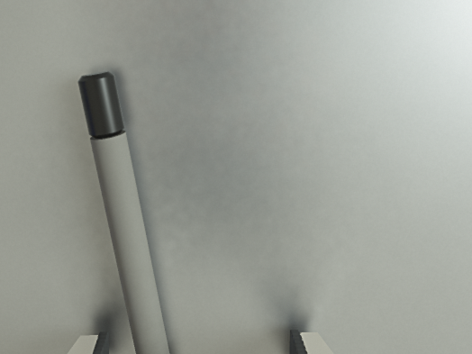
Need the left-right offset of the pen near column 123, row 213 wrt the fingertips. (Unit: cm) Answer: Roughly 1.7 cm left for the pen near column 123, row 213.
